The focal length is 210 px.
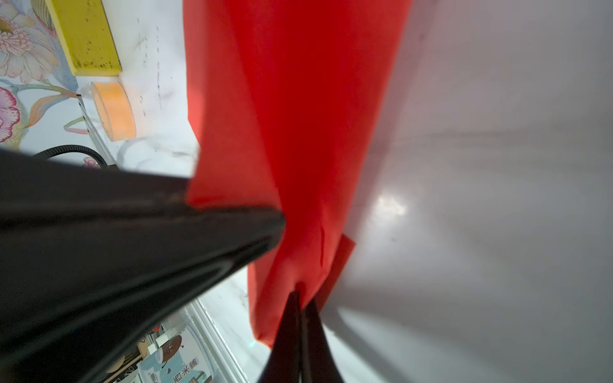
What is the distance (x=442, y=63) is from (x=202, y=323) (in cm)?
31.0

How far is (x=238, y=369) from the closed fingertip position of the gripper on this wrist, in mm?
174

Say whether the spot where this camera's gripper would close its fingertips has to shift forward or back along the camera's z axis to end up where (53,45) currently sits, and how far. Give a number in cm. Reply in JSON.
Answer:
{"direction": "forward", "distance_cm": 28.9}

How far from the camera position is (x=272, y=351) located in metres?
0.063

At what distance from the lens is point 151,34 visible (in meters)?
0.125

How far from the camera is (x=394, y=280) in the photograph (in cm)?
6.4

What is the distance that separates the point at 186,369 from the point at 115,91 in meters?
0.301

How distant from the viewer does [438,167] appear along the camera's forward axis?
48 millimetres

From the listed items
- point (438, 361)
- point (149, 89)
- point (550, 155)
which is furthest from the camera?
point (149, 89)

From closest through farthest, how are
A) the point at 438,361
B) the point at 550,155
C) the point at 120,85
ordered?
the point at 550,155 < the point at 438,361 < the point at 120,85

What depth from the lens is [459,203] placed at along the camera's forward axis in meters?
0.047

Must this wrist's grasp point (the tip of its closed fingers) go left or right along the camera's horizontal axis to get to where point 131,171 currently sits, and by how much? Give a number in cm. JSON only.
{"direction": "left", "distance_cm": 2.6}

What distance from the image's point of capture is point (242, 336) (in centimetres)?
17.1

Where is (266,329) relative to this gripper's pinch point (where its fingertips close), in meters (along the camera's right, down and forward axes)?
(-0.014, 0.013, 0.003)

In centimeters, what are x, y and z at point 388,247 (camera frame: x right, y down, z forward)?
(2.6, 1.8, 6.2)

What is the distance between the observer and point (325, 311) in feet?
0.295

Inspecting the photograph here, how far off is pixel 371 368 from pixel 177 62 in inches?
6.27

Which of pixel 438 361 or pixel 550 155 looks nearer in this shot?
pixel 550 155

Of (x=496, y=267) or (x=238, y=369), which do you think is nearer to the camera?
(x=496, y=267)

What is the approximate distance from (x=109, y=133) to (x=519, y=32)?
0.907ft

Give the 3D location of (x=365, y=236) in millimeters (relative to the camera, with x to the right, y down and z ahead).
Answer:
(21, 16, 66)

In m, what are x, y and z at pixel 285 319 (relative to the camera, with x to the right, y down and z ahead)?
(-0.005, 0.046, 0.076)

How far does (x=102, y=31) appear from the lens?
168mm

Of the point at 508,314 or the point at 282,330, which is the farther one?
the point at 282,330

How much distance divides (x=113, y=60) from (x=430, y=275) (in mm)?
252

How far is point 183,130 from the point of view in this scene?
0.133 m
